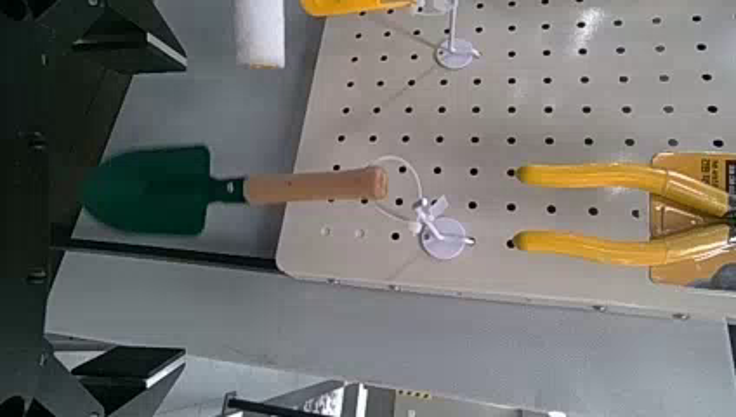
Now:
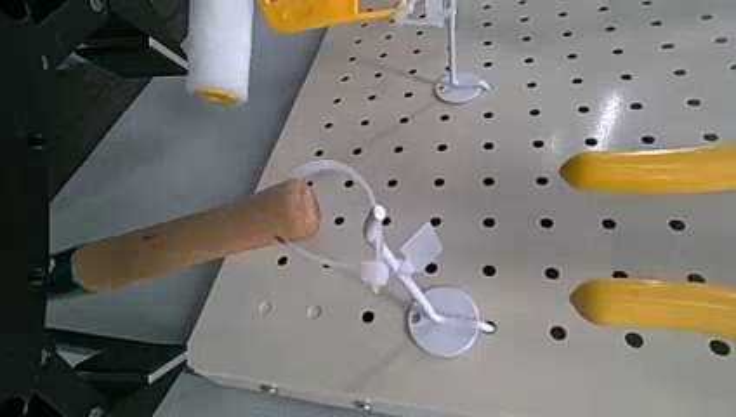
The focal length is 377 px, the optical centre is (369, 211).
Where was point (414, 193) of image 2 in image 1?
[421, 147]
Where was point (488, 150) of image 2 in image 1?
[475, 113]
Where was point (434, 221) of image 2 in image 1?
[436, 170]
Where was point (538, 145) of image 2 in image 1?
[512, 110]
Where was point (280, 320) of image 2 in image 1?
[337, 239]
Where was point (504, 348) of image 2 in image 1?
[479, 253]
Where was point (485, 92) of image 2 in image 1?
[476, 60]
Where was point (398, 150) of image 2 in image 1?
[408, 110]
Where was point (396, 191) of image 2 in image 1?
[409, 145]
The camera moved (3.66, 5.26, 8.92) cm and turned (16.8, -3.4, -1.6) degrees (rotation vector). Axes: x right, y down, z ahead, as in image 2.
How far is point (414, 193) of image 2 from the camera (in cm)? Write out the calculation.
Match in image 1: (421, 147)
Lens distortion: small
Without the rotation = (421, 147) rotated by (-16.8, 3.4, 1.6) degrees = (444, 260)
Parallax in y = 260 - 193 = 67 px
Pixels from centre = 260 - 211 = 49 px
Depth = (focal length * move down - pixels from centre * move ahead) / parallax = (377 * 5.26 - 49 * 8.92) / 67 = (1983.02 - 437.08) / 67 = 1545.94 / 67 = 23.1 cm
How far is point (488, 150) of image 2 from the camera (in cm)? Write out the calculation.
Match in image 1: (475, 113)
Lens distortion: small
Without the rotation = (475, 113) rotated by (-16.8, 3.4, 1.6) degrees = (497, 228)
Parallax in y = 228 - 150 = 78 px
Pixels from centre = 228 - 211 = 17 px
Depth = (focal length * move down - pixels from centre * move ahead) / parallax = (377 * 5.26 - 17 * 8.92) / 78 = (1983.02 - 151.64) / 78 = 1831.38 / 78 = 23.5 cm
